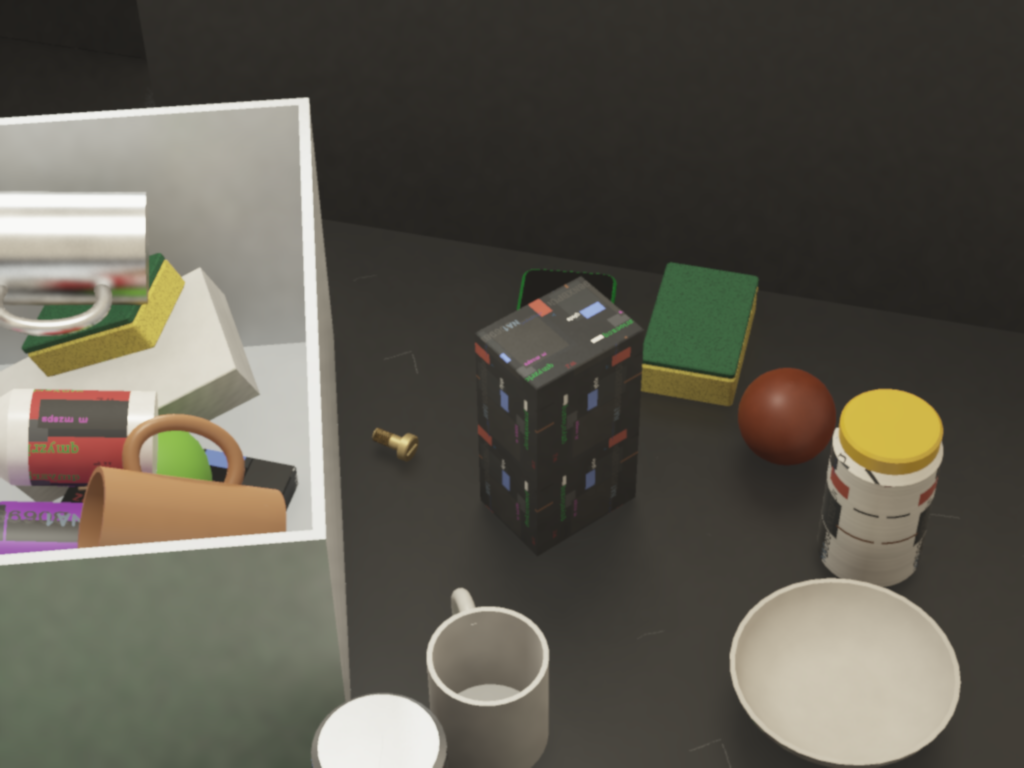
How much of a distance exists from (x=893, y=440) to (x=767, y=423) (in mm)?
129

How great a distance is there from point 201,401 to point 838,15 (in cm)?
62.8

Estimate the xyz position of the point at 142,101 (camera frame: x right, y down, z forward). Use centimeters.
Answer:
(-52.5, -40.1, 278.2)

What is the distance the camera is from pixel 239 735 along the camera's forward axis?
114.6 centimetres

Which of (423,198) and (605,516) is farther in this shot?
(423,198)

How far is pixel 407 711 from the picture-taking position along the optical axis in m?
1.083

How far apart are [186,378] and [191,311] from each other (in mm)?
51

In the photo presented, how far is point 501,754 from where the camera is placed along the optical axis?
116.0 centimetres

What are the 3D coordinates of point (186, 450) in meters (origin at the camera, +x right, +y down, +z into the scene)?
(-0.207, 0.042, 1.244)

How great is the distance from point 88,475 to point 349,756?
0.251 metres

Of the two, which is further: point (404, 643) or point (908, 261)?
point (908, 261)

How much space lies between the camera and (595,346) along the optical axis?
1212 millimetres

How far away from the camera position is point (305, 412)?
139.2 cm

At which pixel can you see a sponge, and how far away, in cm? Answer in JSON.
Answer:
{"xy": [698, 333], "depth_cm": 139.9}

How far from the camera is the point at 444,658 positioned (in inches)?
46.52

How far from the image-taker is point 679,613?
1.267 m

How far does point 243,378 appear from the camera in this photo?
1.297m

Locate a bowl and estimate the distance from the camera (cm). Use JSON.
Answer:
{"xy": [844, 673], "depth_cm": 122.7}

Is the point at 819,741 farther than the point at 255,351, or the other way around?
the point at 255,351
